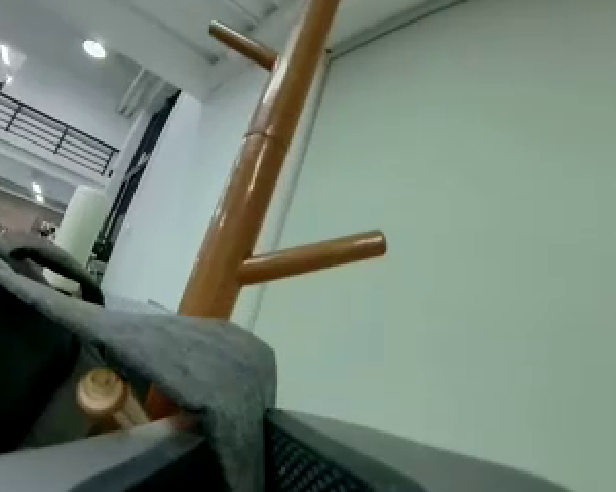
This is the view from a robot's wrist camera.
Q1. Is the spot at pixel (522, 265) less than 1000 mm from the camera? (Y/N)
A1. Y.

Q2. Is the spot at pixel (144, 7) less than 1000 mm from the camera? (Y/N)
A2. N.

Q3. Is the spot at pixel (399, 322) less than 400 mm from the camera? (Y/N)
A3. N.

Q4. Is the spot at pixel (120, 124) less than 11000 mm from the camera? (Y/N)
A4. Y.

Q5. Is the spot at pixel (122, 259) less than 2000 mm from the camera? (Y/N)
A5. N.

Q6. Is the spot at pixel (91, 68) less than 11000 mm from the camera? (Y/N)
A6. Y.

